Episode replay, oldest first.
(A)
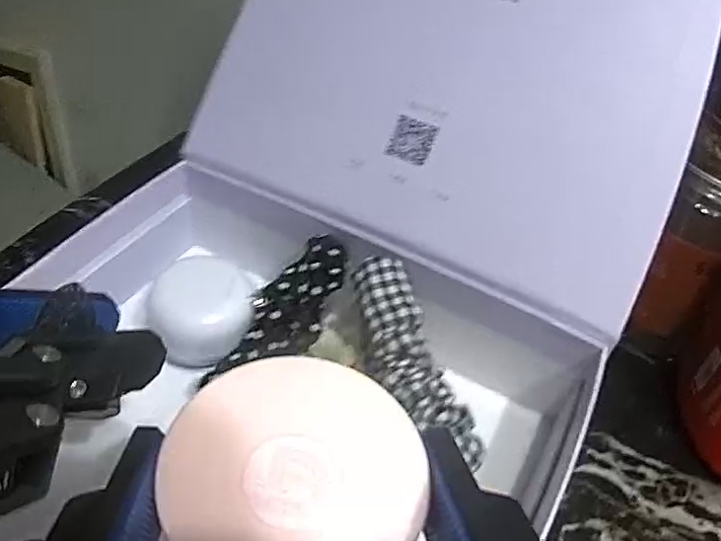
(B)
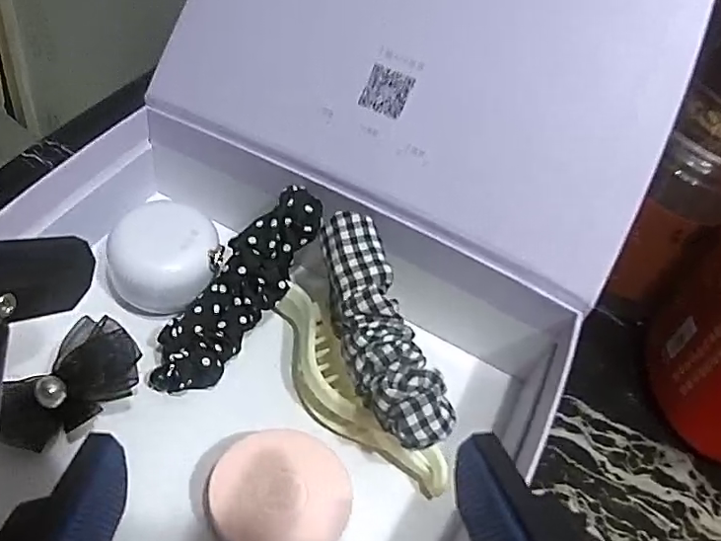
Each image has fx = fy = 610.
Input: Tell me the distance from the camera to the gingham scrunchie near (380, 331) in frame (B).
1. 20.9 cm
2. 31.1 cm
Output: 1
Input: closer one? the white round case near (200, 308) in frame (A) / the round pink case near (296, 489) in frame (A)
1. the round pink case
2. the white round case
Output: 1
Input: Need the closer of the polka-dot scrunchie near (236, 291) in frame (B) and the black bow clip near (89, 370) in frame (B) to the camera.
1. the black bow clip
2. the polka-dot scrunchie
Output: 1
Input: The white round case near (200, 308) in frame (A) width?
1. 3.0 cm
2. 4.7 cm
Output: 2
